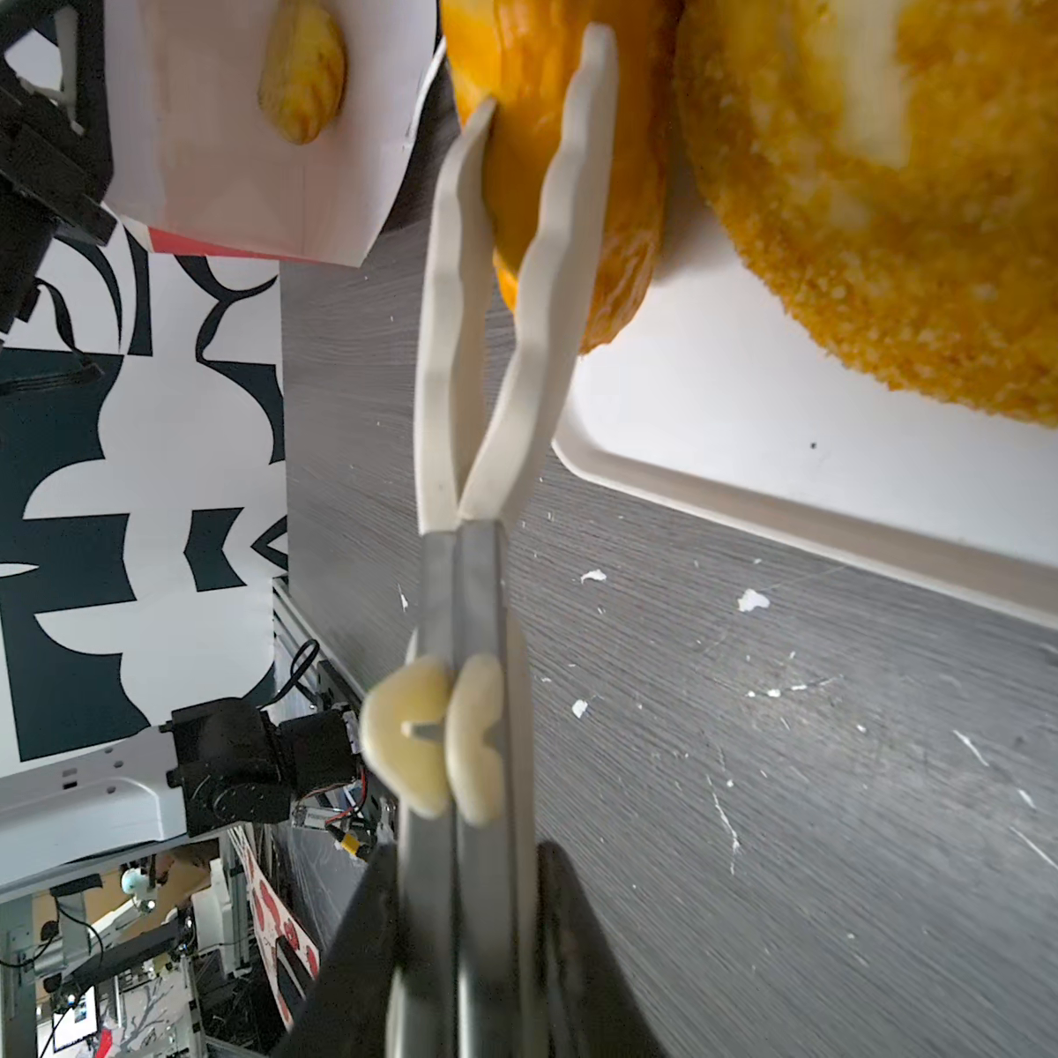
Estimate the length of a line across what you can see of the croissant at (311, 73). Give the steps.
Physical span ≈ 5.1 cm
Opposite edges: (264, 64), (347, 80)
Span in the image = √((347 − 264)² + (80 − 64)²) = 85 px
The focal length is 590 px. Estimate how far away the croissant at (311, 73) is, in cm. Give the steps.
Distance = focal length × physical span / span in the image = 590 × 5.1 / 85 = 35.4 cm
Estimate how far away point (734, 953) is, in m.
0.215
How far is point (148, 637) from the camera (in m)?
0.720
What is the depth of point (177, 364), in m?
0.672
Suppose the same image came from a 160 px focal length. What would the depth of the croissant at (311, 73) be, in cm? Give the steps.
Distance = focal length × physical span / span in the image = 160 × 5.1 / 85 = 9.6 cm
